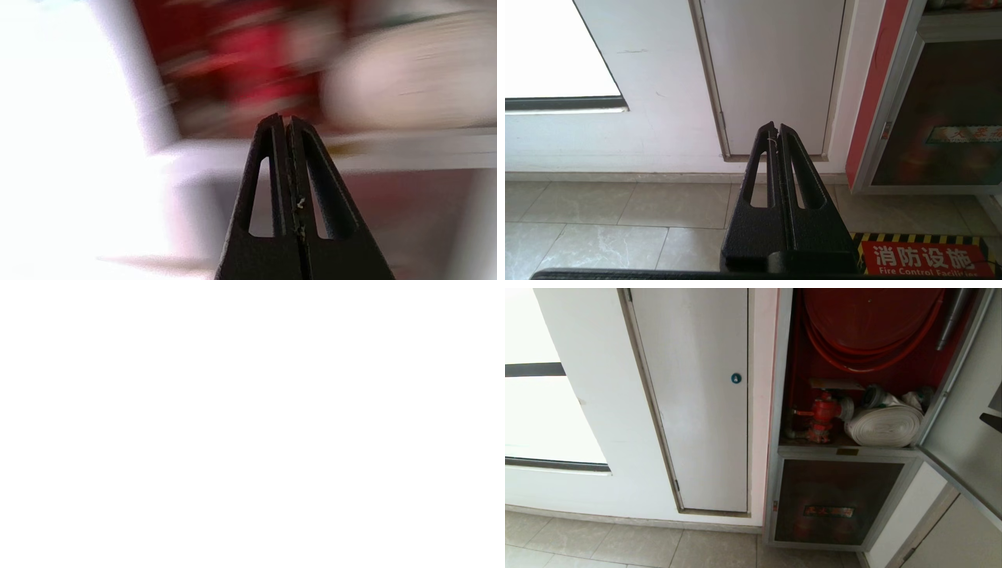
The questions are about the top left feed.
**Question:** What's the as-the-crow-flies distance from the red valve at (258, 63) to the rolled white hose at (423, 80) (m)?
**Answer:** 0.28 m

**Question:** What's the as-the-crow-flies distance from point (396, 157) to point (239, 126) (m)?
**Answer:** 0.29 m

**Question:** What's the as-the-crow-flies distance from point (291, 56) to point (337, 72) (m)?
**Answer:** 0.08 m

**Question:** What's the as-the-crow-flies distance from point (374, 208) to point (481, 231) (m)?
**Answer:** 0.21 m

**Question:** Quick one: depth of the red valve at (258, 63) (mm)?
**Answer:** 656 mm

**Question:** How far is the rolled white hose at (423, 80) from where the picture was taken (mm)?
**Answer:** 589 mm

